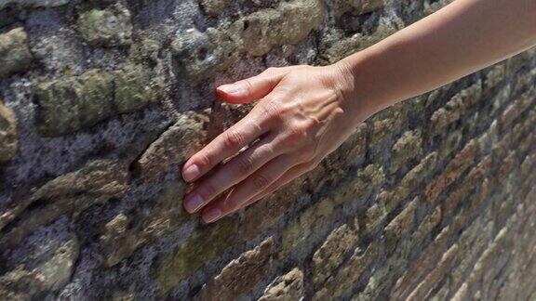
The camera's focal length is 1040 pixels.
What's the camera's distance to the weathered brick near 92,98?

roughly 795 mm

